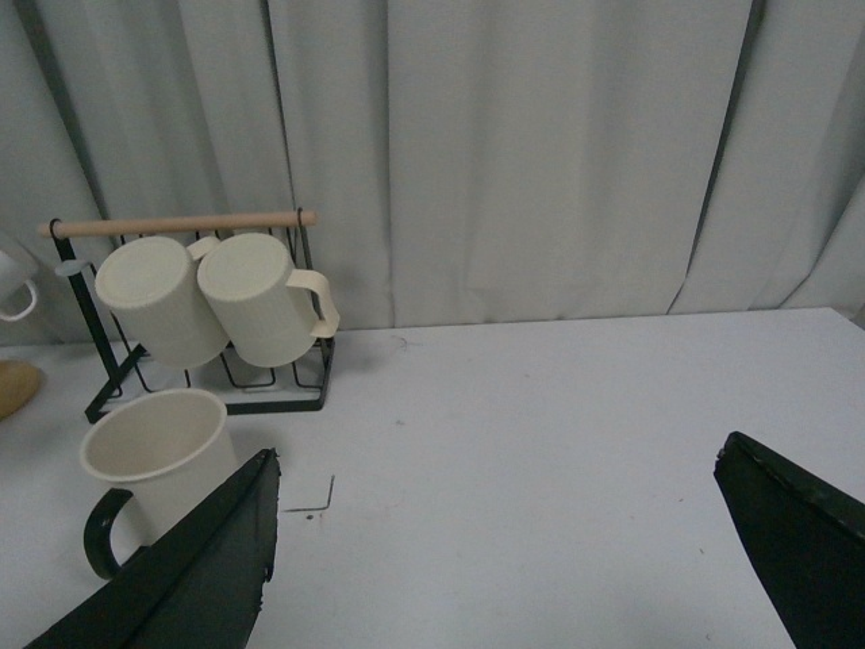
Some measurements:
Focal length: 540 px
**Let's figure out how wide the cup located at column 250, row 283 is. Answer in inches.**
Looks like 3.3 in.

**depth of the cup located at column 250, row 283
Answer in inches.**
The cup located at column 250, row 283 sits about 16.7 in away.

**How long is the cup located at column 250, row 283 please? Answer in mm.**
It comes to about 119 mm.

